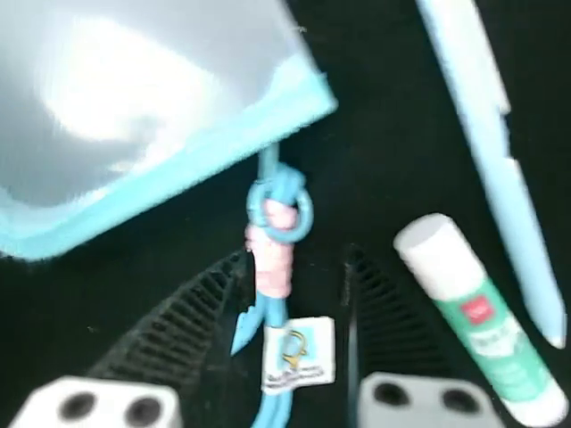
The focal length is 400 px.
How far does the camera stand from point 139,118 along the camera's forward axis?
0.137 m

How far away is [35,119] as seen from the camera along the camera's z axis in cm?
13.9

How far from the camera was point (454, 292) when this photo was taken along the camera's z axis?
129mm

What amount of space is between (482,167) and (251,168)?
0.253 ft

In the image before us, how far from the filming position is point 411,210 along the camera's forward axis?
0.143m

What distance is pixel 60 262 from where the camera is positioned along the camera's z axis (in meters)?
0.155

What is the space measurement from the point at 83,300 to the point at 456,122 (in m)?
0.152

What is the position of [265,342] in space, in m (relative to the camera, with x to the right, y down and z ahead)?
(-0.006, 0.052, 0.158)

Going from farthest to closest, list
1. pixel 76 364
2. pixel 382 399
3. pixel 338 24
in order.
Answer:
pixel 76 364, pixel 338 24, pixel 382 399

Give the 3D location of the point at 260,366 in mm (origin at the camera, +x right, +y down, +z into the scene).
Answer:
(-8, 63, 163)

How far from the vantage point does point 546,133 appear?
0.134 m

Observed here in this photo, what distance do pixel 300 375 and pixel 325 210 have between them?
0.224ft

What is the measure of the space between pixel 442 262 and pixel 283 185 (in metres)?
0.057

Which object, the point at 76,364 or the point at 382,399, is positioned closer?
the point at 382,399

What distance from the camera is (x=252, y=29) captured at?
0.421 ft

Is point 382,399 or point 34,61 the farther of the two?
point 34,61

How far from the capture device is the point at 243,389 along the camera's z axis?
0.546ft
